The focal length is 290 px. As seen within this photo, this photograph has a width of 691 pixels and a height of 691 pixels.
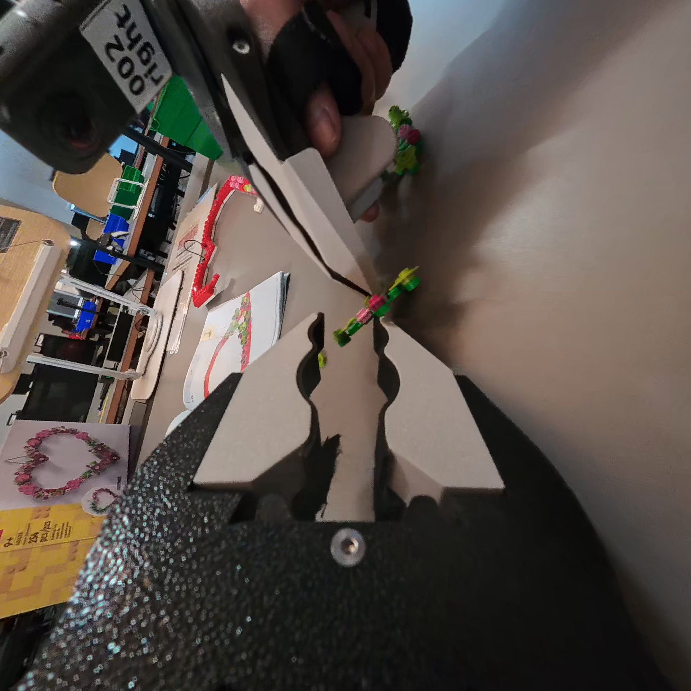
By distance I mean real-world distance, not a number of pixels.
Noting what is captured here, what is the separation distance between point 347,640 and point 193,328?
419mm

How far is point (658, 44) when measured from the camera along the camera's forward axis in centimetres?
10.2

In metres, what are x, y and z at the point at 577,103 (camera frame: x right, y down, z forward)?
(0.093, -0.097, 0.116)

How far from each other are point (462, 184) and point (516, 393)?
0.349ft

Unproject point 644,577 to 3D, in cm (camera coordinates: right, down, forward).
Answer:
(7.8, 6.1, 7.6)

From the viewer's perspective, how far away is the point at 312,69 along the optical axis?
0.106 metres

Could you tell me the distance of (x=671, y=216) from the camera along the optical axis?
89 millimetres

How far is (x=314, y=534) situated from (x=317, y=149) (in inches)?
5.26

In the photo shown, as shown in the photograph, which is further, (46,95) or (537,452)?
(46,95)

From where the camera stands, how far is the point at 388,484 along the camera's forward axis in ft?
0.247

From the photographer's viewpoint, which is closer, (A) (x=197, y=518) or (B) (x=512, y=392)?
(A) (x=197, y=518)

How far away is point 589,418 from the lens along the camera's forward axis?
9.1 centimetres

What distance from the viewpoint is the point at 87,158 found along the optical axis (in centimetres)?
14.4

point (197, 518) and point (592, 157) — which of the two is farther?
point (592, 157)

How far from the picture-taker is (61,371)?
2.245 metres

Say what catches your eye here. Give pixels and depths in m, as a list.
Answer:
- open instruction booklet [243,333]: 0.276 m

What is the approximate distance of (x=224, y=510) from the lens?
0.058 meters

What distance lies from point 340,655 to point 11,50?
0.209 m
